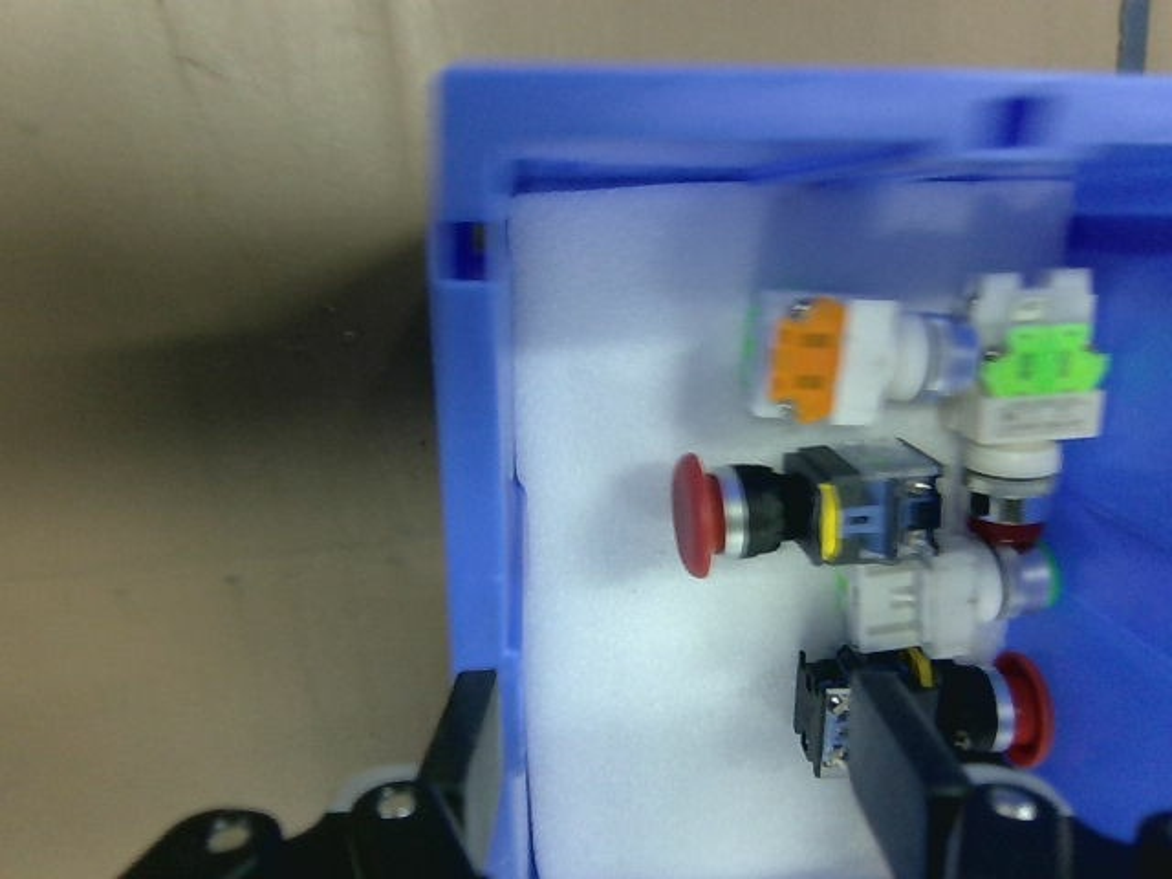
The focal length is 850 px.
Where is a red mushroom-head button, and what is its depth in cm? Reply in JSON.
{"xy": [696, 515], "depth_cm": 25.4}
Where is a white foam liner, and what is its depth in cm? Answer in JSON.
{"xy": [623, 550], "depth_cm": 30.0}
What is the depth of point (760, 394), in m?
0.253
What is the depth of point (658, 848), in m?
0.329
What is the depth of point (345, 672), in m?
0.322
